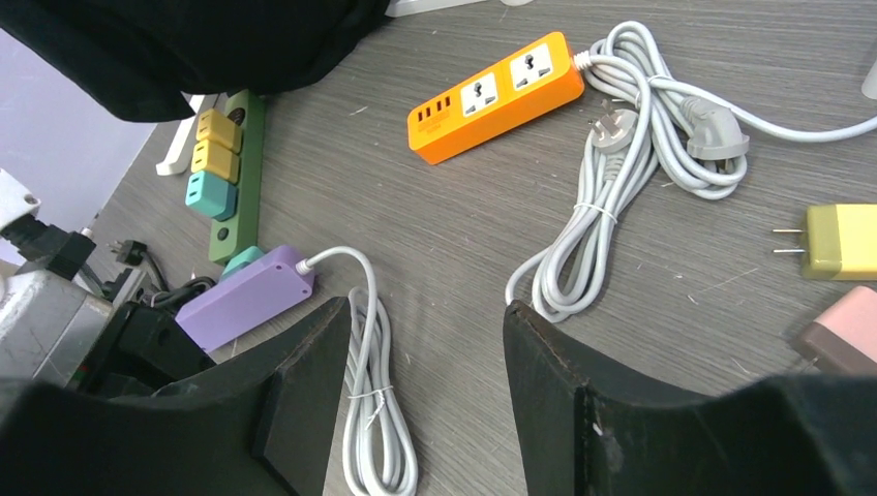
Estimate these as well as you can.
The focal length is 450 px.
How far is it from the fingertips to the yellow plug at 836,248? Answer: 24.8 centimeters in a straight line.
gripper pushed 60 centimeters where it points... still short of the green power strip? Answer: No
